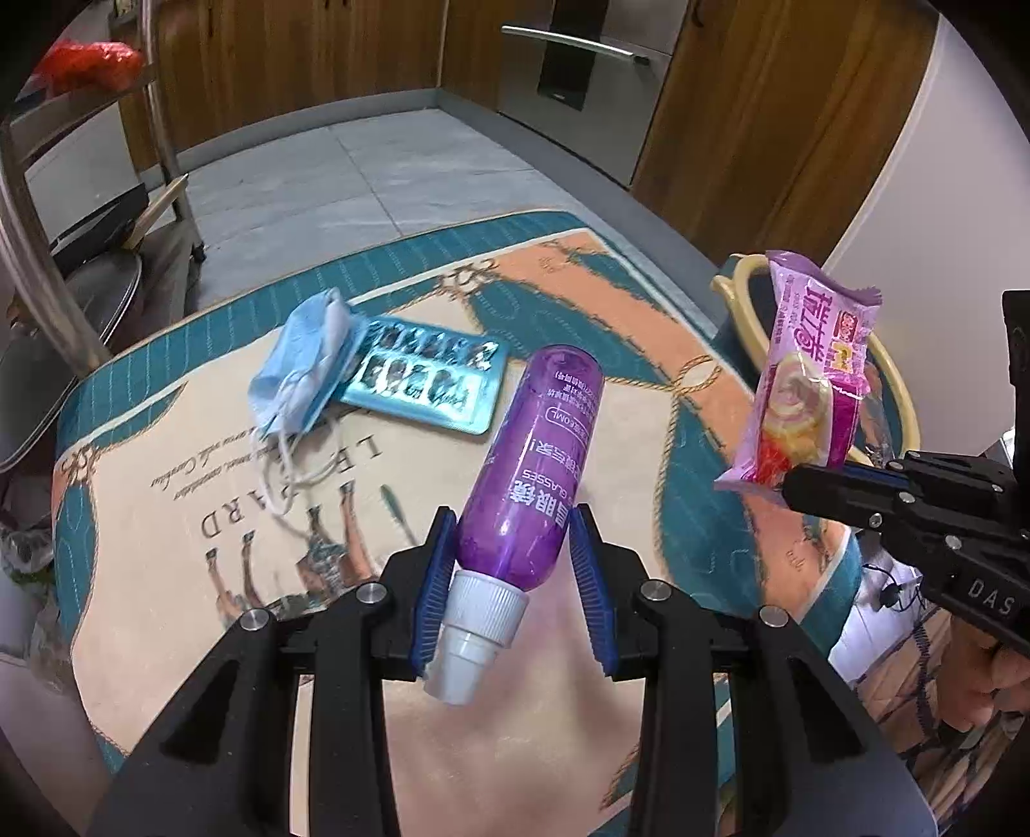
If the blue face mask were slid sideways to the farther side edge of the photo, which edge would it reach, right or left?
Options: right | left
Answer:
right
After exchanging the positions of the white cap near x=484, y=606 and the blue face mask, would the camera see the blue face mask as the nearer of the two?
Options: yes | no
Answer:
yes
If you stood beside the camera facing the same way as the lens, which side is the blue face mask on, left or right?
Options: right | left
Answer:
left
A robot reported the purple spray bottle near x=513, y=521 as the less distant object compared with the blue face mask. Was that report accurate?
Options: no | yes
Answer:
yes
